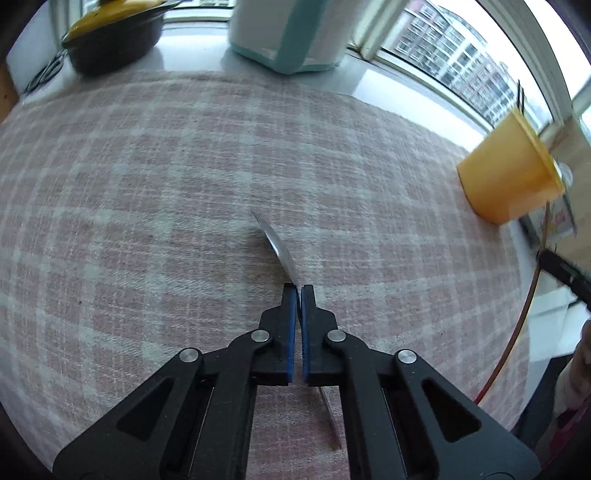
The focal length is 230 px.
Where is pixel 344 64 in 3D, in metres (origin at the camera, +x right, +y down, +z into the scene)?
(0.080, -0.282, 0.299)

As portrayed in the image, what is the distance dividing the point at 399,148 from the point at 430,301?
6.60 inches

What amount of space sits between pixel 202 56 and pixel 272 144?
0.19 m

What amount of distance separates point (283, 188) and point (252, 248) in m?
0.05

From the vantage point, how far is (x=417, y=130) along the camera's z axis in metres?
0.27

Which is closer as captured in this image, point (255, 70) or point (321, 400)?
point (321, 400)

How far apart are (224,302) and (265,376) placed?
65 millimetres

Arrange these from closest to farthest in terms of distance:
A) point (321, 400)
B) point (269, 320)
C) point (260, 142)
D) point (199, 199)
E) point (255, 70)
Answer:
point (269, 320)
point (321, 400)
point (199, 199)
point (260, 142)
point (255, 70)

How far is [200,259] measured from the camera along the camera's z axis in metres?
0.12

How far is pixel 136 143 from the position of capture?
0.451 feet

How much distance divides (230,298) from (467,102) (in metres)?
0.79

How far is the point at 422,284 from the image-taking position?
0.17 meters

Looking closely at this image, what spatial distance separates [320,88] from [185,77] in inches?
6.20

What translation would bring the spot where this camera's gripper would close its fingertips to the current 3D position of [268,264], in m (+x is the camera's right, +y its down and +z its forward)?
(-0.016, -0.016, 0.006)

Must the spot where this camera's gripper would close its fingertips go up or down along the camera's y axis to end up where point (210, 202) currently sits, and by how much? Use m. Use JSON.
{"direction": "up", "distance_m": 0.055}

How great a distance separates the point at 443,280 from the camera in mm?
176

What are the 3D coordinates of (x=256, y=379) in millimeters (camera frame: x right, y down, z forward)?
(-13, 49, 64)

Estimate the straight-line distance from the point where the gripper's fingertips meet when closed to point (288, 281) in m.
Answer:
0.009

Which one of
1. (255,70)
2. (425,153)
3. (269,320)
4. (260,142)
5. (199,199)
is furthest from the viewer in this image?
(425,153)

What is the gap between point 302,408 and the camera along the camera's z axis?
0.11m

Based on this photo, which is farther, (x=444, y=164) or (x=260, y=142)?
(x=444, y=164)

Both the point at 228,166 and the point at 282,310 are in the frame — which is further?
the point at 228,166

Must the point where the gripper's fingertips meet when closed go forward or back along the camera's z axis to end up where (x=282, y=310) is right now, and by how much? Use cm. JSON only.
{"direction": "back", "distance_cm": 3.5}

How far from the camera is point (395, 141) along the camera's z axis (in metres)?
0.23

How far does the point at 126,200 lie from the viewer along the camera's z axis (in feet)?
0.40

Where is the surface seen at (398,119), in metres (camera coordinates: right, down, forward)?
(0.140, -0.155, 0.261)

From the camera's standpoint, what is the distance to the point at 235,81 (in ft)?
0.64
